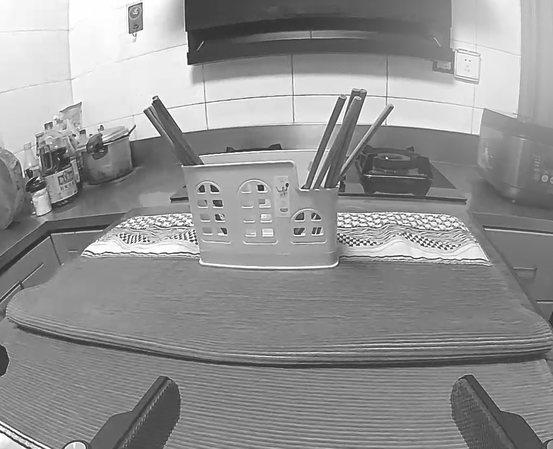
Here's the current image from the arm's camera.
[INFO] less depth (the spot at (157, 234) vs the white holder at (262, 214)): the white holder at (262, 214)
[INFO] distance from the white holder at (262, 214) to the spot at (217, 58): 35.7 inches
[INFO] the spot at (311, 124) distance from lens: 45.6 inches
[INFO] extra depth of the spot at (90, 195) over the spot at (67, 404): 31.1 inches
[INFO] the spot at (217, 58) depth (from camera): 42.4 inches
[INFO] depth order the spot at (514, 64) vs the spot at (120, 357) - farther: the spot at (514, 64)
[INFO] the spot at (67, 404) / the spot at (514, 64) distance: 58.9 inches
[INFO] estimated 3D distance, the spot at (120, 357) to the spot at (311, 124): 40.2 inches
